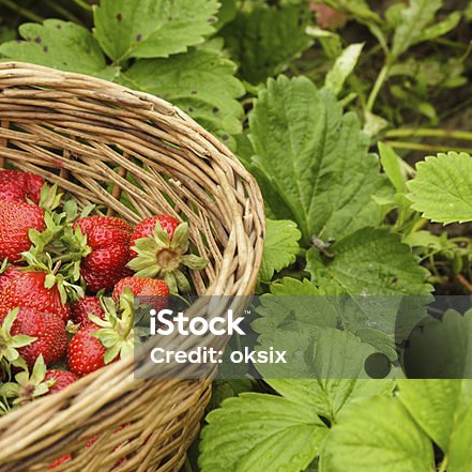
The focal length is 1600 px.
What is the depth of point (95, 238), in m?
0.674
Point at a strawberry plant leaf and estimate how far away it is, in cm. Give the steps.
Pixel: (314, 161)
Edges: (268, 81), (353, 230)
Span in the image = √((353 - 268)² + (230 - 81)²) = 172 px
True span ≈ 8.0 cm
Distance = focal length · true span / span in the image = 1600 · 8.0 / 172 = 74.4 cm
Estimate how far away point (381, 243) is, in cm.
72.8
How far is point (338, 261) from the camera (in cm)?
73.1
